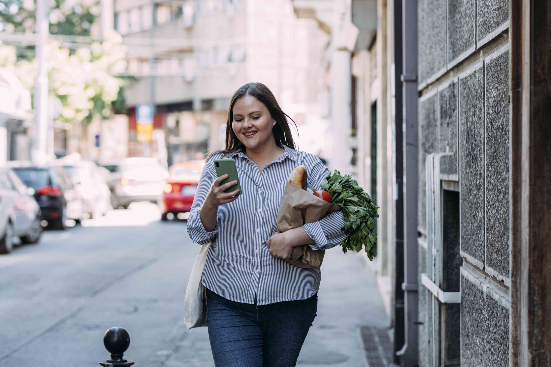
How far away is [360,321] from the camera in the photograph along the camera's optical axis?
6.88 meters

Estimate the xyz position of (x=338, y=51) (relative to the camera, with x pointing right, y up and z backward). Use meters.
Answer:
(1.26, 2.66, -13.88)

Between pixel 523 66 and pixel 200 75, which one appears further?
pixel 200 75

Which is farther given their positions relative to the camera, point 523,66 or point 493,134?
point 493,134

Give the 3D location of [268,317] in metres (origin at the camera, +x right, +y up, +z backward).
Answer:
(-0.03, -0.54, -2.79)

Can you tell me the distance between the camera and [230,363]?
2738 mm

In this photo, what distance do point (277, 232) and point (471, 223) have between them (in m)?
0.97

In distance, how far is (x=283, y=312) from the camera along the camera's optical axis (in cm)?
281

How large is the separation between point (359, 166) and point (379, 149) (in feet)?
15.8

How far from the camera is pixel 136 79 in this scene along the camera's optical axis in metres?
44.1

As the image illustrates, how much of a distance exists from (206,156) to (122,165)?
2059 cm

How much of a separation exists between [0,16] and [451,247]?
3515 cm

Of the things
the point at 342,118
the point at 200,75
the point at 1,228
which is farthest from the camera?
the point at 200,75

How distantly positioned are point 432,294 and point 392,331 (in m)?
2.12

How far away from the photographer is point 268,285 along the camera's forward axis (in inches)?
109

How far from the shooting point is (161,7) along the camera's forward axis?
151ft

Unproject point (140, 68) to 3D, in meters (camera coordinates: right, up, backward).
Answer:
(-9.15, 7.83, -46.88)

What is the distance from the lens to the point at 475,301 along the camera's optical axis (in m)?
3.10

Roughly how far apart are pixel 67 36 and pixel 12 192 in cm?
2522

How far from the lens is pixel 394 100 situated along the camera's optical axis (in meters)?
5.04

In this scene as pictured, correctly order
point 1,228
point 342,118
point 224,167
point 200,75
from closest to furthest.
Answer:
1. point 224,167
2. point 1,228
3. point 342,118
4. point 200,75

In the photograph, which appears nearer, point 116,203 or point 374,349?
point 374,349

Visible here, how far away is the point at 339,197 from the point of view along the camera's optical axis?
2.77m
